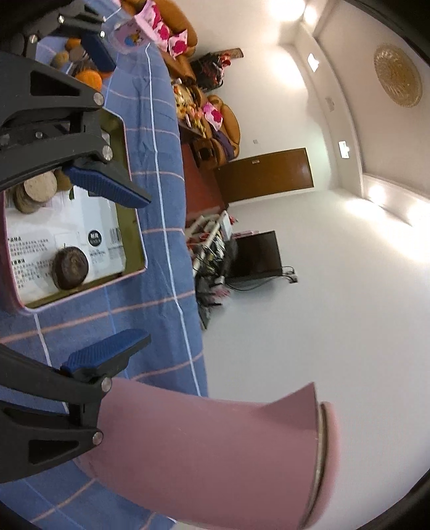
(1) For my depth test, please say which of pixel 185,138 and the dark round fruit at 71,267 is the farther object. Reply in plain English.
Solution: The more distant is pixel 185,138.
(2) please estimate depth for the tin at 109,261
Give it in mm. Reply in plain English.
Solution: It's roughly 220 millimeters from the lens.
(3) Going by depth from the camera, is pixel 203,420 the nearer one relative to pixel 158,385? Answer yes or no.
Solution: Yes
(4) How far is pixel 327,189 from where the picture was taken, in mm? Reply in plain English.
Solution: The camera is 3655 millimeters from pixel 327,189.
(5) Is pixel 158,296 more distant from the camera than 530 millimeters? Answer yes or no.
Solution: No
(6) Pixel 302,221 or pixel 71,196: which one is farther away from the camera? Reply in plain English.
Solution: Pixel 302,221, by depth.
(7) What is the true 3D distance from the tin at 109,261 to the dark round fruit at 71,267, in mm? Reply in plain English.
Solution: Approximately 73 millimeters.
